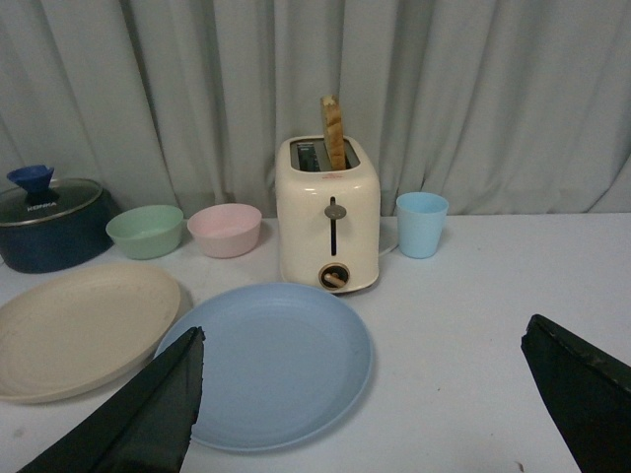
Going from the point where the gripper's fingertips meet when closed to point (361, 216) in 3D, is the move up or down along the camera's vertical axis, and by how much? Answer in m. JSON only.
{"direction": "up", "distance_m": 0.052}

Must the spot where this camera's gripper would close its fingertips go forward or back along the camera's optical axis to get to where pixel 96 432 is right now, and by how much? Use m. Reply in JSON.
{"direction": "back", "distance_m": 0.034}

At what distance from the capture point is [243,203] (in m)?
0.690

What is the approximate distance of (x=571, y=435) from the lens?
0.085m

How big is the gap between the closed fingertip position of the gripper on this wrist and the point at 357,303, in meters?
0.420

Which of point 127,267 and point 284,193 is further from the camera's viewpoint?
point 127,267

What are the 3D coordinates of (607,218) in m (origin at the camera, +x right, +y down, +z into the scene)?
(0.522, -0.041, 0.696)

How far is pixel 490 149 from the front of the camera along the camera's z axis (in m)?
0.633

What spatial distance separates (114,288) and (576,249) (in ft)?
2.281

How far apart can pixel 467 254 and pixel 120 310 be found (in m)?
0.503

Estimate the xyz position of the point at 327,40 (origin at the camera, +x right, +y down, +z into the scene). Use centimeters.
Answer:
(1.6, -28.1, 54.6)

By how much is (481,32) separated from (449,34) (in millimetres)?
43

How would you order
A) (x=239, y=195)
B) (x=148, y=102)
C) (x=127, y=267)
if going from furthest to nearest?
(x=239, y=195) > (x=148, y=102) > (x=127, y=267)

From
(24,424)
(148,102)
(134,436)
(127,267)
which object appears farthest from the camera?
(148,102)

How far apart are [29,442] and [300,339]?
0.890ft

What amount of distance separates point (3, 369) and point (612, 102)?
2.883 ft

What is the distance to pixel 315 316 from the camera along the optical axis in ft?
1.570

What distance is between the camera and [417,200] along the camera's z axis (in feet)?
2.035

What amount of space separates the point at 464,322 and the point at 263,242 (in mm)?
333

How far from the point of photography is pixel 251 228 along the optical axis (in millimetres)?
604

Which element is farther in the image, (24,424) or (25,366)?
(25,366)

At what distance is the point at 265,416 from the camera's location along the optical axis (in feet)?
1.200

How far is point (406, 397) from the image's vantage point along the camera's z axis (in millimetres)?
386

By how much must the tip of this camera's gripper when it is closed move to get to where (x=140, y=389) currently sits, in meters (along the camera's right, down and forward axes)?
(-0.042, 0.006, -0.025)

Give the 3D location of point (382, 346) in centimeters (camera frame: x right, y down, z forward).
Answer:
(7.5, 11.9, 44.6)

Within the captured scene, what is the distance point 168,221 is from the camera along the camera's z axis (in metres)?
0.679

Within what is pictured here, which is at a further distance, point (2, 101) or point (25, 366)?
point (2, 101)
